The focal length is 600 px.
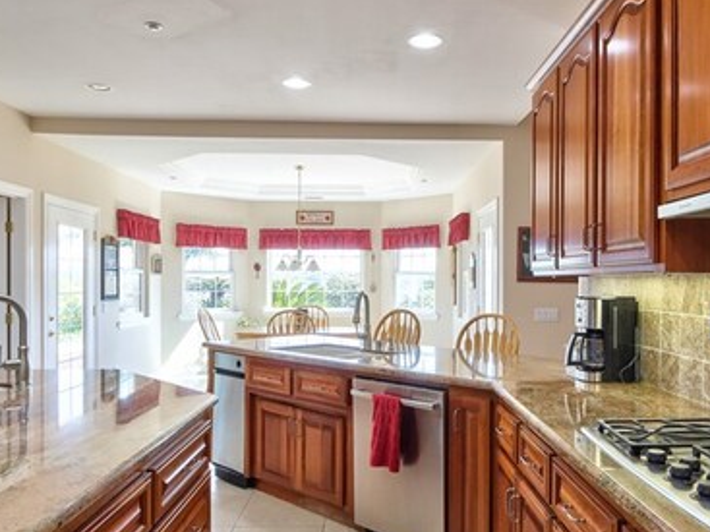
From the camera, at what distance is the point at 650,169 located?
5.24 ft

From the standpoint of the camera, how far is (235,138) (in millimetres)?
5149

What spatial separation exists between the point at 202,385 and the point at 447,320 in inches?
128

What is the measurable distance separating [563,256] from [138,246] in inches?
250

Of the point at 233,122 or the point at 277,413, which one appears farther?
the point at 233,122

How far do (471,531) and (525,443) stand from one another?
776 millimetres

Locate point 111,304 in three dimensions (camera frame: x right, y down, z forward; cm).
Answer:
(-253, 42, 665)

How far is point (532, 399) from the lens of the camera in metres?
2.02

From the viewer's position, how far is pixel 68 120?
5.20 metres

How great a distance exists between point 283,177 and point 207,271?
1862mm

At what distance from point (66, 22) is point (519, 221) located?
11.3ft

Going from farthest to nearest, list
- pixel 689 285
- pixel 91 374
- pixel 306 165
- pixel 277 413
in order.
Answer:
1. pixel 306 165
2. pixel 277 413
3. pixel 91 374
4. pixel 689 285

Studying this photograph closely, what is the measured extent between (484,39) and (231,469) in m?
3.02

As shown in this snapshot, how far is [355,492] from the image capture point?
3.04m

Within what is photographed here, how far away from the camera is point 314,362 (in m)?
3.24

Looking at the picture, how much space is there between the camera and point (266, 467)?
11.9 feet

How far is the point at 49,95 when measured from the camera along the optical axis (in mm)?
4597

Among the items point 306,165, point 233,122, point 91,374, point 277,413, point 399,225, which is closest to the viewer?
point 91,374

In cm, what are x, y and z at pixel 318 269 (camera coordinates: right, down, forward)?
(-48, 6, 854)

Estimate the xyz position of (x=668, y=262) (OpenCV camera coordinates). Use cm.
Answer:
(87, -1, 158)

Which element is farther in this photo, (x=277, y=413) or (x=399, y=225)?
(x=399, y=225)

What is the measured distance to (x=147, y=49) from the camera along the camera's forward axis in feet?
11.8

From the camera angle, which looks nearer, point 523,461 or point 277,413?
point 523,461
